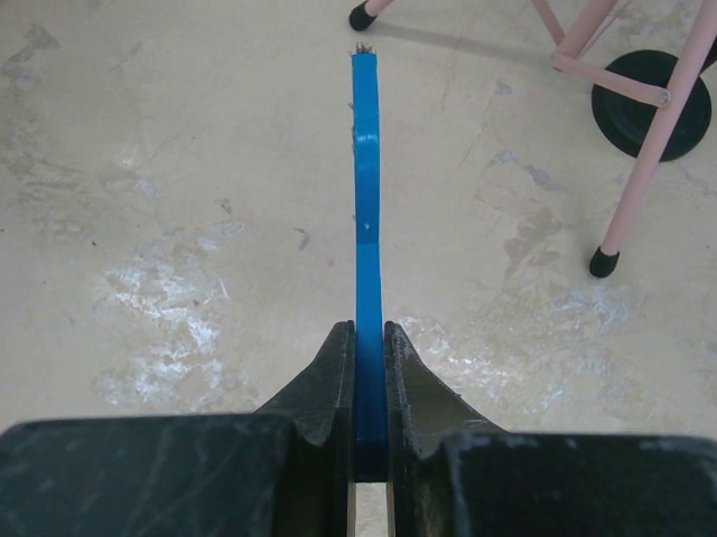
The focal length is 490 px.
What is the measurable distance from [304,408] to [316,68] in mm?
414

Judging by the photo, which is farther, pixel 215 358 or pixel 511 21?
pixel 511 21

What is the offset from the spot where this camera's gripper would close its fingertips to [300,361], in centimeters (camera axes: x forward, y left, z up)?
(23.4, 4.8, -4.5)

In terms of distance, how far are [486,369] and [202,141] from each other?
12.03 inches

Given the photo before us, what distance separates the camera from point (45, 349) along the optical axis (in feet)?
1.238

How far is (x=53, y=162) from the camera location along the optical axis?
0.412 meters

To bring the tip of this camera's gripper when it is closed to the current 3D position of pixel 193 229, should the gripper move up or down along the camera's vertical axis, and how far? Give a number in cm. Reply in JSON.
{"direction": "up", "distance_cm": 6.0}

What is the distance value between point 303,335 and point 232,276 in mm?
74

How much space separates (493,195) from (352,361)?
13.43 inches

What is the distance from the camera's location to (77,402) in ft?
1.211

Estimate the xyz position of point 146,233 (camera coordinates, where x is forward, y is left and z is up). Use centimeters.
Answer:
(40.1, 17.3, 2.9)

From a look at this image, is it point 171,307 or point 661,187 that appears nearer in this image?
point 171,307

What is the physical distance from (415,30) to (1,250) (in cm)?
40.2

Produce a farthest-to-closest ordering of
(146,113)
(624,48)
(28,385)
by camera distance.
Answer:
(624,48) → (146,113) → (28,385)

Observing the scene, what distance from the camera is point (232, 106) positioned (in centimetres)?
43.1

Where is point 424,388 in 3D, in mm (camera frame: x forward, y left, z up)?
(95, -13, -24)

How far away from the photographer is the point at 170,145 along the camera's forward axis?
42.0 centimetres

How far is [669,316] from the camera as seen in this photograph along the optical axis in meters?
0.401

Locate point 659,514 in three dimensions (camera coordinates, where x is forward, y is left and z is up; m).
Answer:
(0.031, -0.020, -0.016)

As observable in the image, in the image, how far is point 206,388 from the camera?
0.375m

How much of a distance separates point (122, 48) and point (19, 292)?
228mm

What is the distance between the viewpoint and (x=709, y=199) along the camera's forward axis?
1.405 ft

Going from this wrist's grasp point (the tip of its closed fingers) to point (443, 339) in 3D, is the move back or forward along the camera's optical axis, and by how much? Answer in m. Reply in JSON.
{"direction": "forward", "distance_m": 0.242}

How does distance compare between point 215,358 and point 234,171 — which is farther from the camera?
point 234,171

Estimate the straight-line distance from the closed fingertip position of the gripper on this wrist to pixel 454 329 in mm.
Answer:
257

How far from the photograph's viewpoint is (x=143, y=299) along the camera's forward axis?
38.9 centimetres

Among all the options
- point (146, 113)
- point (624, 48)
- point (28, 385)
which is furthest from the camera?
point (624, 48)
